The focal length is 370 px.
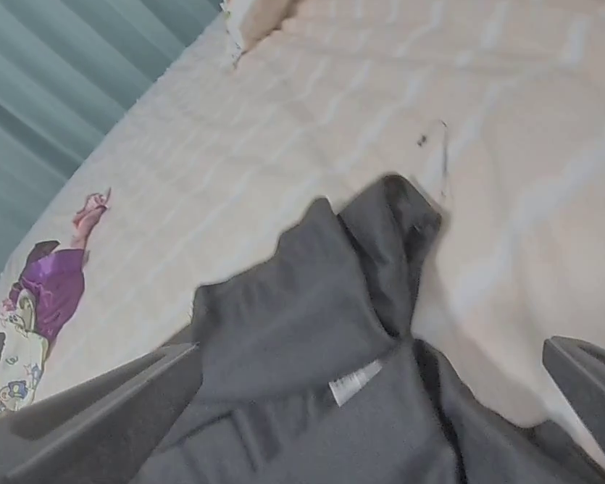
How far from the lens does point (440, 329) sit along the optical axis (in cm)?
18.0

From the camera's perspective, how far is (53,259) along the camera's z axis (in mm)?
609

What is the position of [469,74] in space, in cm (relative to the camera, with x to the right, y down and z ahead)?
(11.6, -11.4, 22.6)

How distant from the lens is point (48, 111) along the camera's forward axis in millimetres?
1522

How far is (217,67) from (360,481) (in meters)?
0.731

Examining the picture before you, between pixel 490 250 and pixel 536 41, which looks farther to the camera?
pixel 536 41

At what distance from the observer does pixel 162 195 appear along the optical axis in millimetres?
524

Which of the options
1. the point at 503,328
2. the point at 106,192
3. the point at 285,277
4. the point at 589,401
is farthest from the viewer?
the point at 106,192

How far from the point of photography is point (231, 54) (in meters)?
0.618

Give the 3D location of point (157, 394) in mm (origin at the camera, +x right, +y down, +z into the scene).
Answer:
(-33, 35, 82)

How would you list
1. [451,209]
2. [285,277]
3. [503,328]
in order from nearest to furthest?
1. [503,328]
2. [451,209]
3. [285,277]

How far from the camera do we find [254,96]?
0.477 meters

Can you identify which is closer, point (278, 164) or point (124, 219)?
point (278, 164)

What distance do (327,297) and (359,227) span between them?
4.6cm

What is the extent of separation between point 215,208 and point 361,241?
0.217 m

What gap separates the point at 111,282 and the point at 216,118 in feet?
0.904

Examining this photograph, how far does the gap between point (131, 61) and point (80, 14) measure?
0.976ft

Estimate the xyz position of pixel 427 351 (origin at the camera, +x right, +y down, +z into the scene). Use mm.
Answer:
(53, 49, 158)

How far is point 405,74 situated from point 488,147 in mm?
127

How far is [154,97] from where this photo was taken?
101.6cm

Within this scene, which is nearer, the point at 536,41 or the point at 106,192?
the point at 536,41

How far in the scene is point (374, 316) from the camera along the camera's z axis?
170 millimetres

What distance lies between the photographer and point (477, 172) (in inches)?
7.63
